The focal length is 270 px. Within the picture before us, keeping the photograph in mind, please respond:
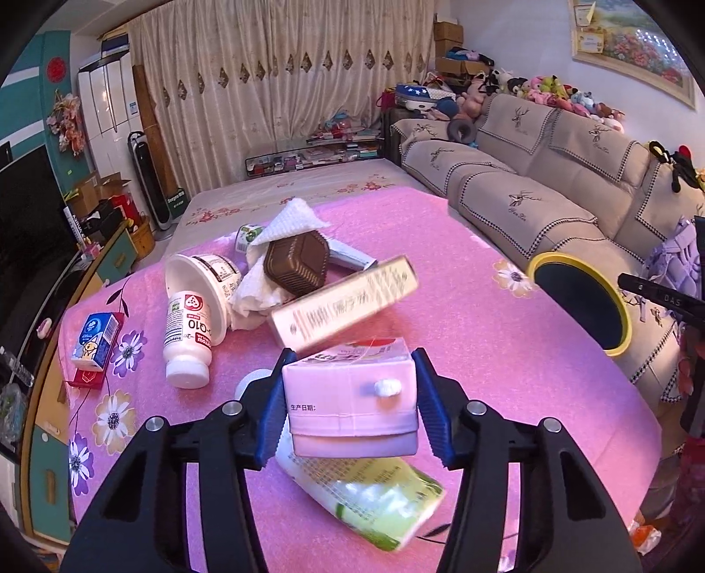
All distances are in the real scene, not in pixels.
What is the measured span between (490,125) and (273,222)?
211.4 centimetres

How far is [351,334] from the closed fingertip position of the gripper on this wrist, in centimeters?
11.3

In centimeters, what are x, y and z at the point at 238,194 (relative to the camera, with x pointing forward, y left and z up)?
(188.6, 86.7, 74.3)

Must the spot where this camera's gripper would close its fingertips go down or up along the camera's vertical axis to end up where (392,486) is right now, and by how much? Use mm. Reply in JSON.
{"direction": "down", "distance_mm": 62}

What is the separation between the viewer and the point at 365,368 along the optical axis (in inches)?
3.73

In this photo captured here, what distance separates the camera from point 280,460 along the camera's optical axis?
0.127 metres

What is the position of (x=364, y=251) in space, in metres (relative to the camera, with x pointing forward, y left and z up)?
(0.334, -0.017, 0.048)

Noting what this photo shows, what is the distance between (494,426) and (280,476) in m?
0.158

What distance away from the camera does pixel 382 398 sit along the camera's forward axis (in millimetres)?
91

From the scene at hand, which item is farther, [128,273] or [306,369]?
[128,273]

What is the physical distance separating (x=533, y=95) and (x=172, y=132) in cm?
303.5

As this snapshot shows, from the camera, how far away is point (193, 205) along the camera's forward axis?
1.861 meters

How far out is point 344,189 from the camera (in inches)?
68.94

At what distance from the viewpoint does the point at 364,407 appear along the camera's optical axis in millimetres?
91

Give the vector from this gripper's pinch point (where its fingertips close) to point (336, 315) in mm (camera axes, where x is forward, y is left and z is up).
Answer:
(46, 9, 19)

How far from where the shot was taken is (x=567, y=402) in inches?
6.75

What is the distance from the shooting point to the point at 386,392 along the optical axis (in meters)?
0.089

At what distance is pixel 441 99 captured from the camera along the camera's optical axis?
173.5 centimetres

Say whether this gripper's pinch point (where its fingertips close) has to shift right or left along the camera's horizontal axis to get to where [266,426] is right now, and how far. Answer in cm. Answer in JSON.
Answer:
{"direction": "left", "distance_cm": 2.5}

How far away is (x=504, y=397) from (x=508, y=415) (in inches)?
0.67

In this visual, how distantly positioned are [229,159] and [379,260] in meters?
2.572

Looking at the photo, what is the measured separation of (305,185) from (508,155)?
4.849 feet

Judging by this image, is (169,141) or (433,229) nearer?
(433,229)

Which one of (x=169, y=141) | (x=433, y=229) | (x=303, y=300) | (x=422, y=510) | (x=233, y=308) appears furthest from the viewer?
(x=169, y=141)

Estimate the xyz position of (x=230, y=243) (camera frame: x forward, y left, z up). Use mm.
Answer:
(321, 153, 61)

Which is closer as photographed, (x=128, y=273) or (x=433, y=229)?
(x=433, y=229)

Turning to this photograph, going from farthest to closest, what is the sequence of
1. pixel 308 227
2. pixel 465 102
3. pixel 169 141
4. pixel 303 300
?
1. pixel 169 141
2. pixel 465 102
3. pixel 308 227
4. pixel 303 300
